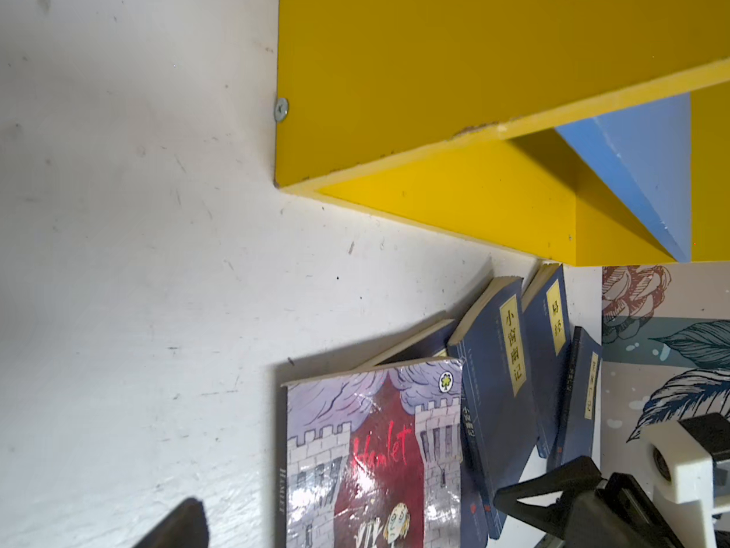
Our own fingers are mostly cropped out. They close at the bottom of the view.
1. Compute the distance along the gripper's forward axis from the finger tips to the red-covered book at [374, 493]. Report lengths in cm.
9.7 cm.
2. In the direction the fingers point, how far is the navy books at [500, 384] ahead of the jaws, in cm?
22.3 cm.
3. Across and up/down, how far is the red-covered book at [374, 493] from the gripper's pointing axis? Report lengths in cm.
Left: 0.5 cm and down: 11.7 cm.
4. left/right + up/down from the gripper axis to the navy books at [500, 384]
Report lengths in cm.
Right: 10.7 cm and down: 14.6 cm.
